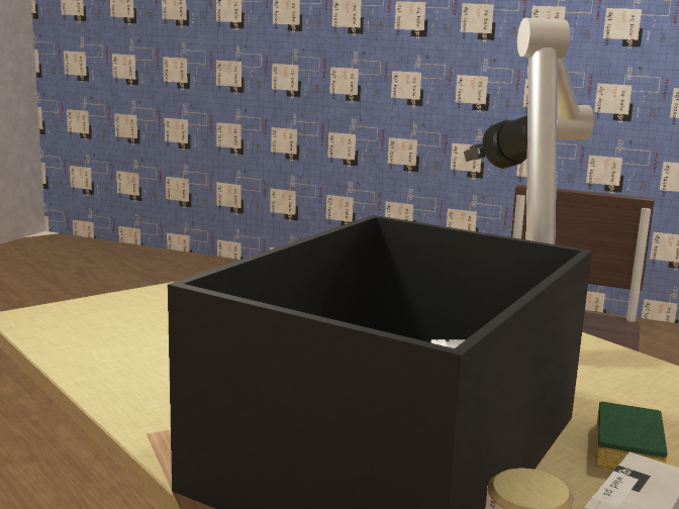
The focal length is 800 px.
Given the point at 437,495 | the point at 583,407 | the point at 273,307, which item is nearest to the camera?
the point at 437,495

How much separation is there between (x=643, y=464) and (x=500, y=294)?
1.017 ft

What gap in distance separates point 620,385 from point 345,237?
448 mm

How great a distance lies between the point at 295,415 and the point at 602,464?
38.7cm

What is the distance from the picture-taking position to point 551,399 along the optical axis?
0.888 meters

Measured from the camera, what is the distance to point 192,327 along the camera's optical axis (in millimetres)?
755

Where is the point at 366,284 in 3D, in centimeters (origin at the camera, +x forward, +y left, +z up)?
(108.5, -3.6, -4.1)

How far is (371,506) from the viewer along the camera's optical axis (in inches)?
27.08

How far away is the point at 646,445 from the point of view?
0.872m

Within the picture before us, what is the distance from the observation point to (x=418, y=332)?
1.080 meters

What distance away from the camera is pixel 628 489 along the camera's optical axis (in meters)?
0.703

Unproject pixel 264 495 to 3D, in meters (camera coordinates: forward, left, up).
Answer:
(0.751, 0.070, -0.226)

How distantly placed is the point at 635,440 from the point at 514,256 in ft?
0.846

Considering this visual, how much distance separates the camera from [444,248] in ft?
3.393

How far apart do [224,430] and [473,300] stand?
1.321 ft

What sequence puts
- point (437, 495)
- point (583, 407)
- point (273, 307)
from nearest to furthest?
1. point (437, 495)
2. point (273, 307)
3. point (583, 407)

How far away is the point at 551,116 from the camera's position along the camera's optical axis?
1.128 m

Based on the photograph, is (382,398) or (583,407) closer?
(382,398)

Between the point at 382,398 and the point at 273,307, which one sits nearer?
the point at 382,398

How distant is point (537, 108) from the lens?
113.0 cm

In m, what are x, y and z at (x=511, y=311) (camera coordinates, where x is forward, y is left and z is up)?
(0.716, -0.156, -0.052)

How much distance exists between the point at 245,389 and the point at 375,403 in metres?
0.137
